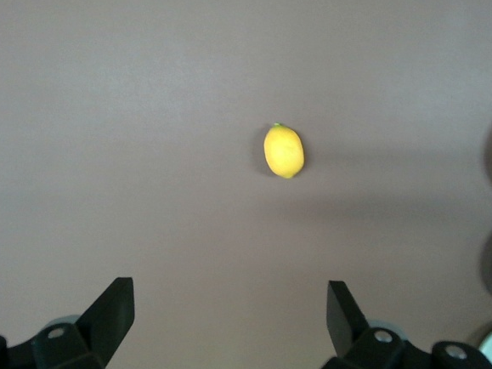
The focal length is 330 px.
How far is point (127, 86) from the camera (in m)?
0.572
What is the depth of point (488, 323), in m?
0.618
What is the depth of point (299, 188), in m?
0.592
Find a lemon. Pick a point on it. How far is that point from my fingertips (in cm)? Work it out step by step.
Where the fingertips would meet: pixel (230, 296), depth ≈ 16.4 cm
Lemon: pixel (284, 150), depth ≈ 52.4 cm
Ahead = object depth - fingertip depth = 52.4 - 16.4 = 36.0 cm
Right of the fingertips ≈ 6.2 cm
Down from the fingertips ≈ -9.6 cm
Straight-line distance = √(ahead² + right² + down²) = √(36.0² + 6.2² + (-9.6)²) = 37.8 cm
